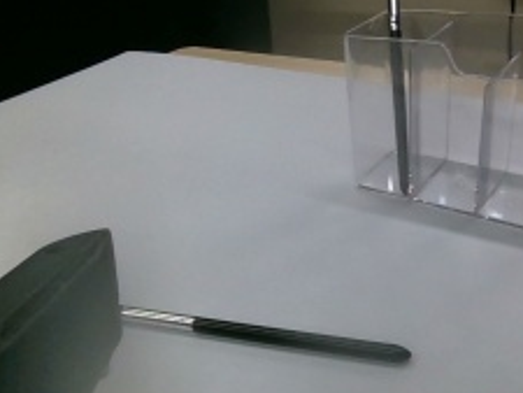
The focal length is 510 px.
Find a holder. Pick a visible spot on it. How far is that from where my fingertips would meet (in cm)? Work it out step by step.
Where the fingertips would meet: at (343, 244), depth ≈ 11.2 cm
Holder: at (470, 91), depth ≈ 25.5 cm
Forward = object depth − fingertip depth = 25.5 − 11.2 = 14.3 cm
Right of the fingertips ≈ 7.6 cm
Down from the fingertips ≈ -6.9 cm
Straight-line distance = √(forward² + right² + down²) = √(14.3² + 7.6² + (-6.9)²) = 17.6 cm
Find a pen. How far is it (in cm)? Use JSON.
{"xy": [277, 338], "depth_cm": 22.9}
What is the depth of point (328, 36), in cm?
172.1
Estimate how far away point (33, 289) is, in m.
0.066
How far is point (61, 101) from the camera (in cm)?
55.8
